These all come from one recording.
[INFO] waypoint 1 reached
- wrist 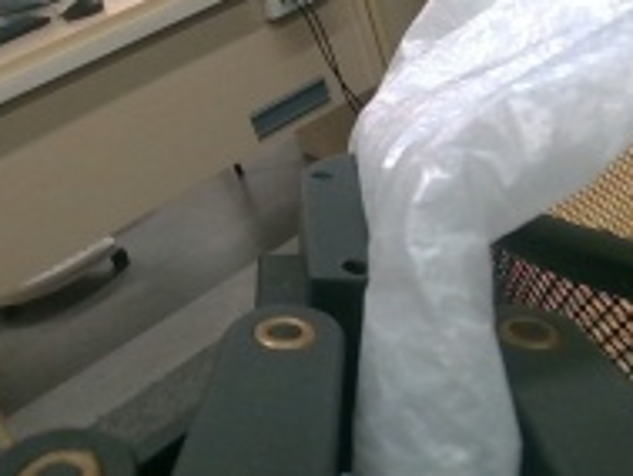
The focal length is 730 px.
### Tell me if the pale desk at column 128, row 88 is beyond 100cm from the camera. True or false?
True.

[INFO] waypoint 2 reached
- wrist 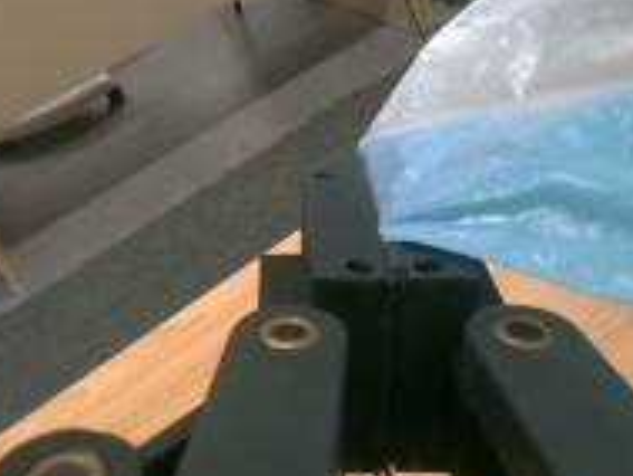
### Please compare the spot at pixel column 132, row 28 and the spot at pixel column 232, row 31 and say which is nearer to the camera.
The spot at pixel column 132, row 28.

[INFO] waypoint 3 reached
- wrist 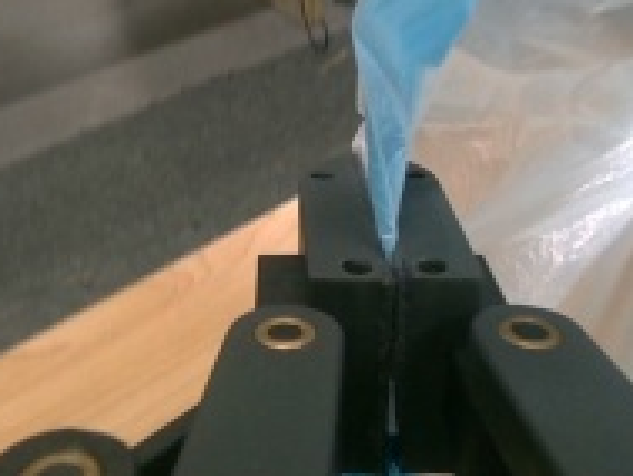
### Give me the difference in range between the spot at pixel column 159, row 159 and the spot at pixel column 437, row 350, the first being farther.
134cm.

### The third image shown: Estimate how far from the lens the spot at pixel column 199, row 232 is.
129cm.

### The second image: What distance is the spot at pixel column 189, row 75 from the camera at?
199cm.

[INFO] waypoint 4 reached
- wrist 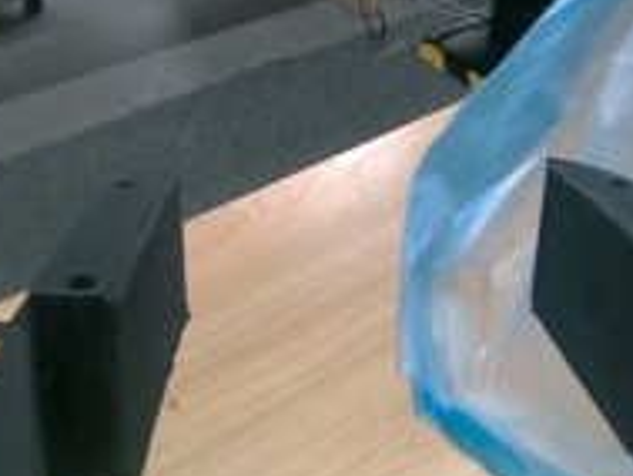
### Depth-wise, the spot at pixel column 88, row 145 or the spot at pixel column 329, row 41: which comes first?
The spot at pixel column 88, row 145.

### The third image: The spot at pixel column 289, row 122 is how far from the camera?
152cm.

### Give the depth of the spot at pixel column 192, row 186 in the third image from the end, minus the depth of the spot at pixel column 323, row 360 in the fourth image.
124cm.

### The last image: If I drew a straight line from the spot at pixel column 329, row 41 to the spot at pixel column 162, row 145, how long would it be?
52cm.

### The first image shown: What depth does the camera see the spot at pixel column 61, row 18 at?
150cm.

